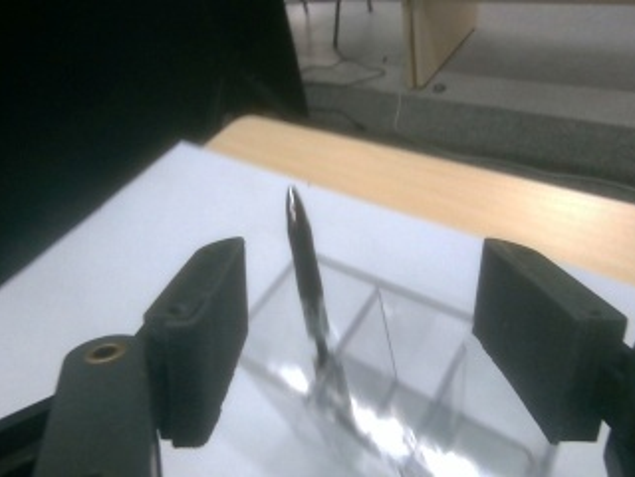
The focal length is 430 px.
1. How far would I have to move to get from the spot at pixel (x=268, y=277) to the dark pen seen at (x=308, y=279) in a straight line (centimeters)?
14.6cm
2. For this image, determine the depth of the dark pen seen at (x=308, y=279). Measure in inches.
8.1in
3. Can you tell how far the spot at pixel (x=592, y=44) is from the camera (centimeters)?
172.2cm
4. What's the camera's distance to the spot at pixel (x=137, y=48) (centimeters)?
113.7cm
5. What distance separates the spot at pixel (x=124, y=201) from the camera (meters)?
0.459m
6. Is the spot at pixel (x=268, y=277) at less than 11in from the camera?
No
